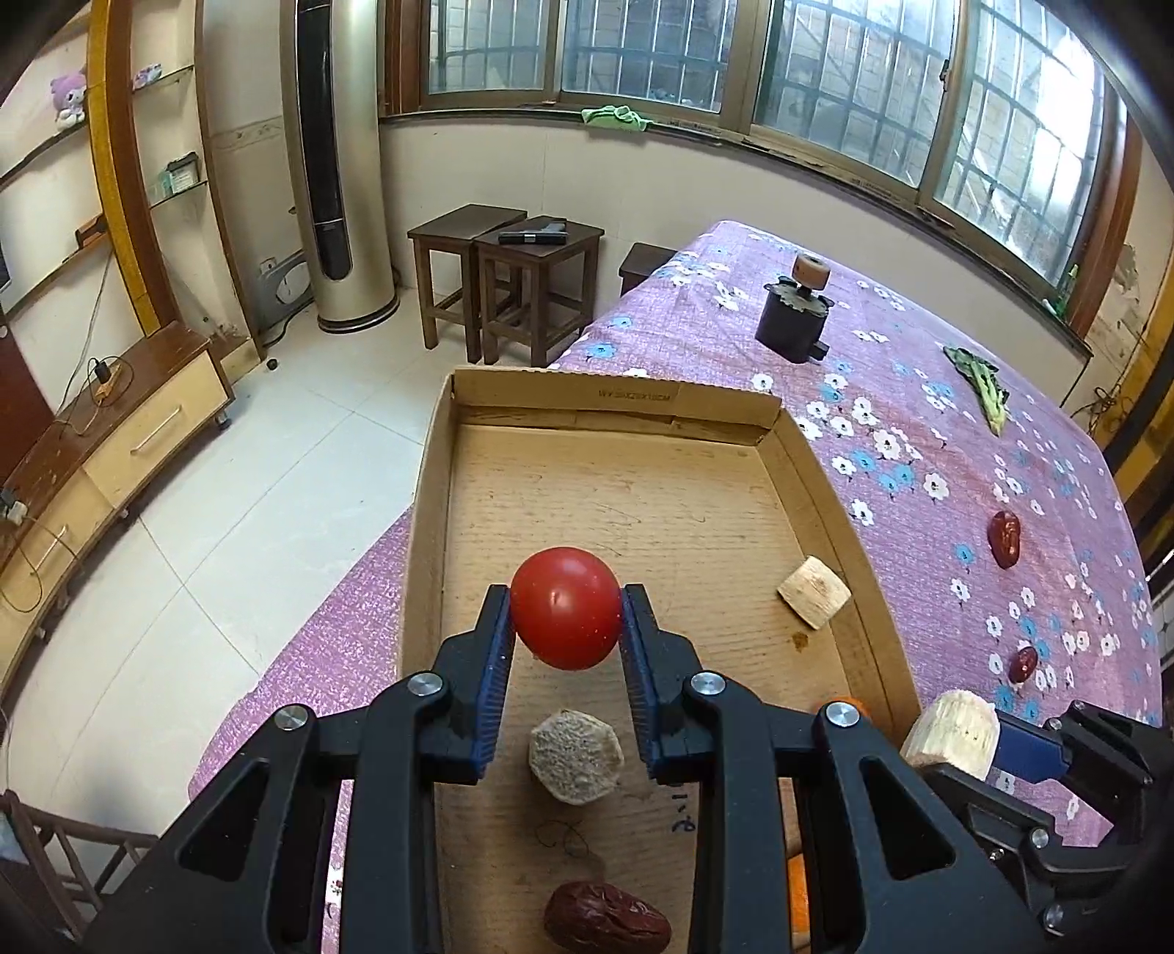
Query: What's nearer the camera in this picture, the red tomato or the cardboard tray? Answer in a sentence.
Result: Of the cardboard tray and the red tomato, the one nearer the lens is the red tomato.
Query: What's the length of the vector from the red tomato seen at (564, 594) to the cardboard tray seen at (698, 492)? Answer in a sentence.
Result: The direct distance between the red tomato seen at (564, 594) and the cardboard tray seen at (698, 492) works out to 16.0cm.
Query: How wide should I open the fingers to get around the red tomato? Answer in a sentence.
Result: In reality, the red tomato is 2.7cm wide.
